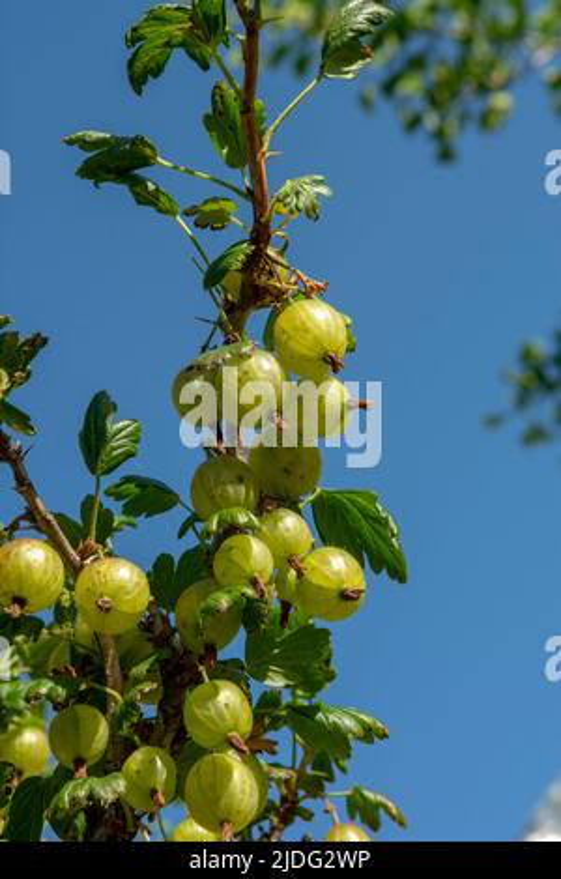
Question: Along the viewing direction, how far away is the green leaf seen at (333, 728)?
(A) 58.3 cm
(B) 38.9 cm
Answer: B

